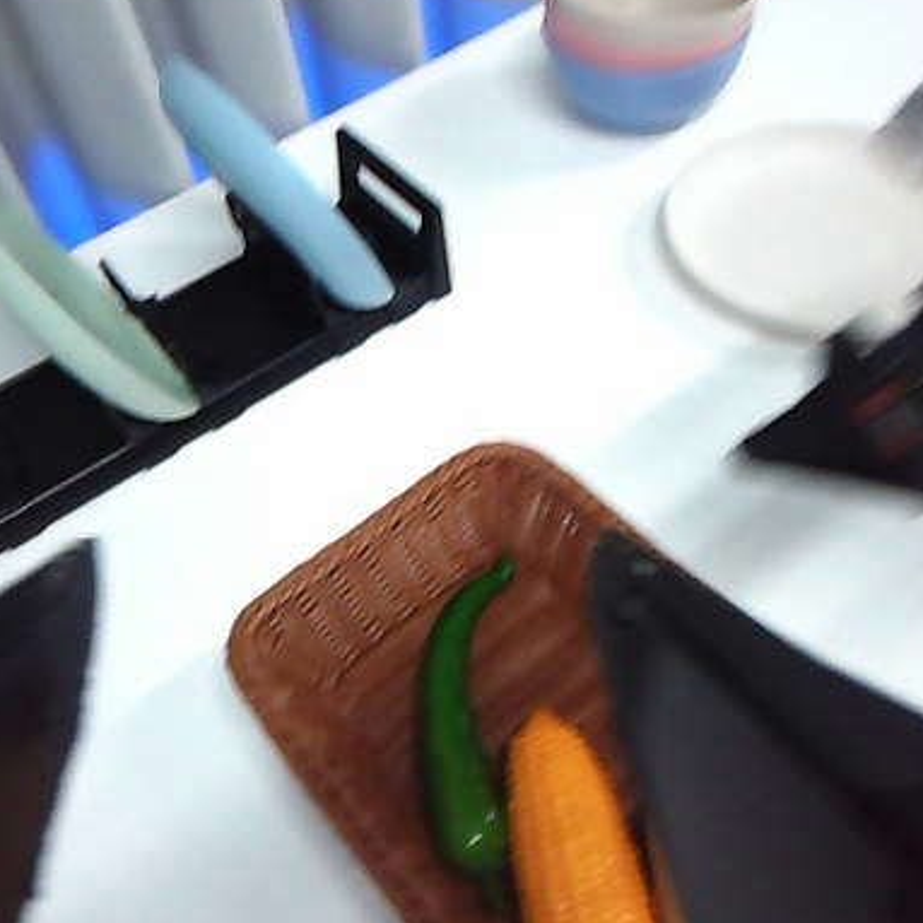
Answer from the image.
- How much should the claw move across and up or down to aim at the corn (centimetres)?
= right 9.3 and down 27.6
- How much should the claw move across and up or down to aim at the basket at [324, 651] (centimetres)?
= left 1.1 and down 26.8
- Given the gripper's current pointing direction, how far ahead of the fingertips is the corn (centimetres)?
= 23.1
- How much reach is still needed along the approach axis to get level with the basket (centimetres)?
= 35.5
